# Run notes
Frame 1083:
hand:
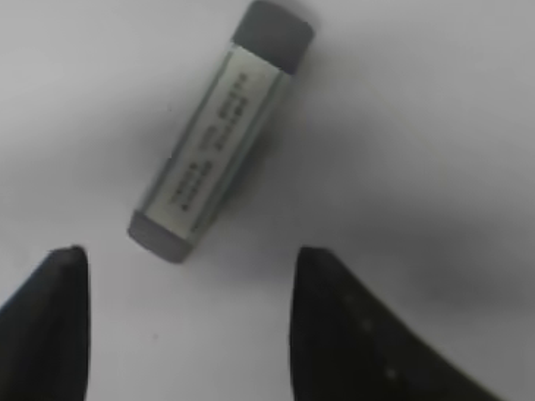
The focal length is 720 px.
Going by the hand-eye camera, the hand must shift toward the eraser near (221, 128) up.
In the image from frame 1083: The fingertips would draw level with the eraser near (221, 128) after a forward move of 4.1 cm.
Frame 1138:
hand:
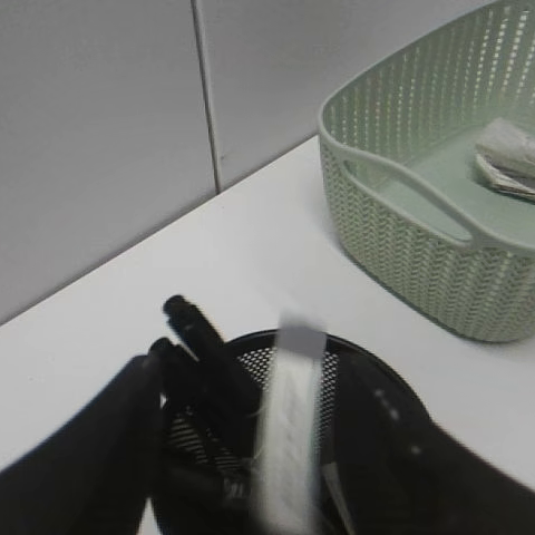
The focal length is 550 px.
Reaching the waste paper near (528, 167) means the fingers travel 17.5 cm right, 0.1 cm up and 23.2 cm forward.
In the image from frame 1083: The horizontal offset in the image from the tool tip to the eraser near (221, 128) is 0.8 cm right.
